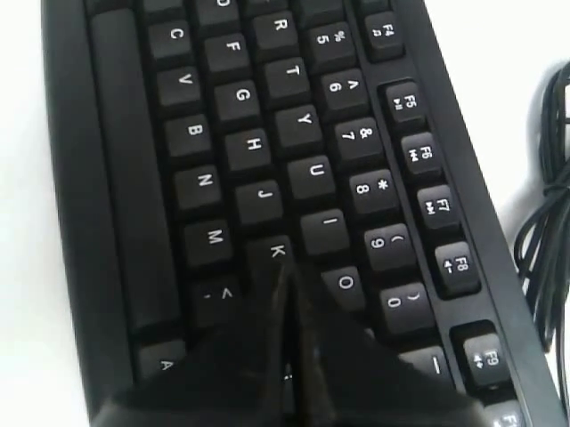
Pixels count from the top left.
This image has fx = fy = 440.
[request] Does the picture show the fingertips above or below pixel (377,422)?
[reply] above
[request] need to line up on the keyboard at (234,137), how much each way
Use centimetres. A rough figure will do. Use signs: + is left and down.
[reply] [2, -4]
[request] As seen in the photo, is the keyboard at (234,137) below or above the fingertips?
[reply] above
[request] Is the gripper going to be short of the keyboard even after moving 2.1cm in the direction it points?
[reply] yep
